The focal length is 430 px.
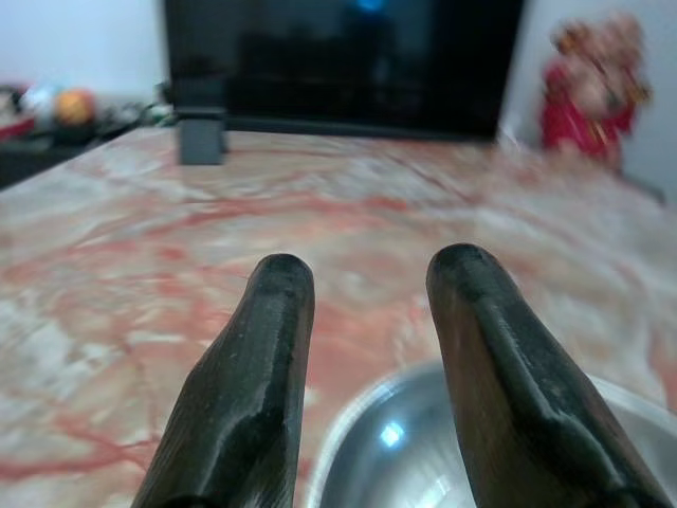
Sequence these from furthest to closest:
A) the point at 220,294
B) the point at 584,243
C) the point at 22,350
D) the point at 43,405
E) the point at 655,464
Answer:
the point at 584,243, the point at 220,294, the point at 22,350, the point at 43,405, the point at 655,464

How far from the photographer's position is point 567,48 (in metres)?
1.28

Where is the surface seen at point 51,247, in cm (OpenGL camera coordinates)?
(-27.2, 0.7, -39.7)

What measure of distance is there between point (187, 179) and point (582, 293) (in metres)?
0.49

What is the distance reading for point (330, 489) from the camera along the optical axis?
0.17 m

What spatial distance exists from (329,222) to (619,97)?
4.043 ft

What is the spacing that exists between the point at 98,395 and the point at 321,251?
0.22 m

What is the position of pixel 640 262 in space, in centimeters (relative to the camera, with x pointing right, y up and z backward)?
(30.8, -0.9, -44.3)

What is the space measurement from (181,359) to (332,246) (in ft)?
0.64

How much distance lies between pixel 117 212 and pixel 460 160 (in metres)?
0.56

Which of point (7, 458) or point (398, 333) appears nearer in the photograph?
point (7, 458)

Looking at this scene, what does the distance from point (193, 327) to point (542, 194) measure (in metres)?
0.52

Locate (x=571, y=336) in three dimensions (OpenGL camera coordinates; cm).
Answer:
(17.3, -6.2, -32.4)

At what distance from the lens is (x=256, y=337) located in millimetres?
67

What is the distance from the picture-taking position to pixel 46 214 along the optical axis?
461 millimetres

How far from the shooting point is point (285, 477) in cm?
6.4

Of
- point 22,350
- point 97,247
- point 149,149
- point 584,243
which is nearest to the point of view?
point 22,350

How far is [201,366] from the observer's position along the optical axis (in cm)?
6.6

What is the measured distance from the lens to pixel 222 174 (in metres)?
0.61

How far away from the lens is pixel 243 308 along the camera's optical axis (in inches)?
3.06

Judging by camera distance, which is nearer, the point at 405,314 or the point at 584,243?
the point at 405,314

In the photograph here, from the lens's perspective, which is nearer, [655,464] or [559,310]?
[655,464]

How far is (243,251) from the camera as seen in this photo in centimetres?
40.8
